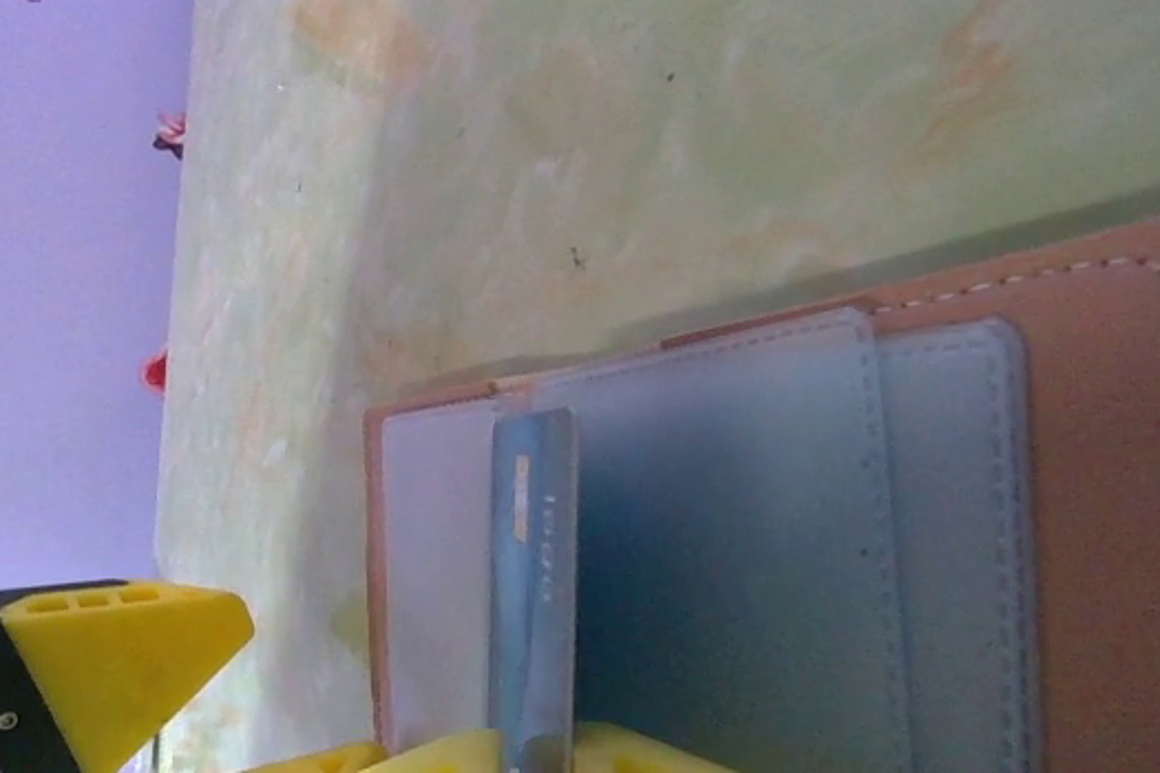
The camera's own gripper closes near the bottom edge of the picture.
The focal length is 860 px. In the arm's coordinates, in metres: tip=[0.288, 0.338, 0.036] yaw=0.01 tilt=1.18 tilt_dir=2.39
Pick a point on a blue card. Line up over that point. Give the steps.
Blue card: pixel (531, 606)
Where the gripper would land: (540, 766)
Offset right in the picture ≈ -0.006 m
Offset up in the picture ≈ 0.018 m
Picture right, in the arm's axes = (cos(yaw), sin(yaw)) = (cos(0.01), sin(0.01)) = (1.000, 0.010)
Picture up, in the arm's axes = (-sin(yaw), cos(yaw)) = (-0.010, 1.000)
Move = offset right * picture right + offset up * picture up = -0.006 * (1.000, 0.010) + 0.018 * (-0.010, 1.000) = (-0.006, 0.018) m
Target = tip + move = (0.288, 0.338) + (-0.006, 0.018) = (0.282, 0.356) m
Distance to move = sqrt((-0.006)^2 + 0.018^2) = 0.019 m
Lined up before moving (within 0.02 m)? 0.019 < 0.02, so yes
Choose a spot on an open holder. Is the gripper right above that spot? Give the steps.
Open holder: pixel (1110, 606)
Where the gripper would land: (540, 766)
Offset right in the picture ≈ 0.051 m
Offset up in the picture ≈ 0.014 m
Picture right, in the arm's axes = (cos(yaw), sin(yaw)) = (cos(0.01), sin(0.01)) = (1.000, 0.010)
Picture up, in the arm's axes = (-sin(yaw), cos(yaw)) = (-0.010, 1.000)
Move = offset right * picture right + offset up * picture up = 0.051 * (1.000, 0.010) + 0.014 * (-0.010, 1.000) = (0.051, 0.015) m
Target = tip + move = (0.288, 0.338) + (0.051, 0.015) = (0.339, 0.353) m
Distance to move = sqrt(0.051^2 + 0.015^2) = 0.053 m
Lined up (within 0.02 m)? 0.053 >= 0.02, so no
